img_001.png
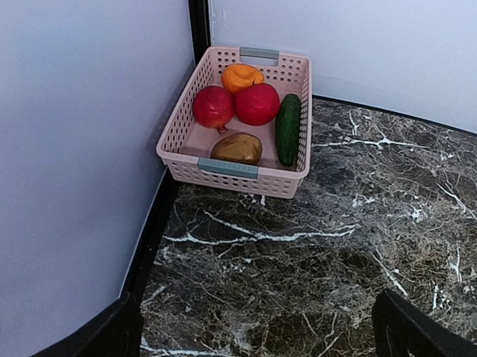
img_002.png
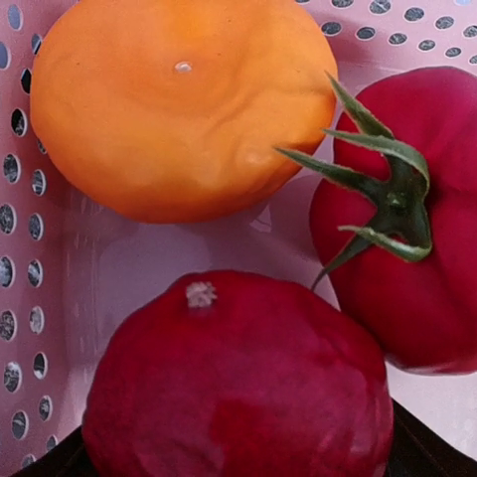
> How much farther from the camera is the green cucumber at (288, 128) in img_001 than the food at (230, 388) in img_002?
39.7 centimeters
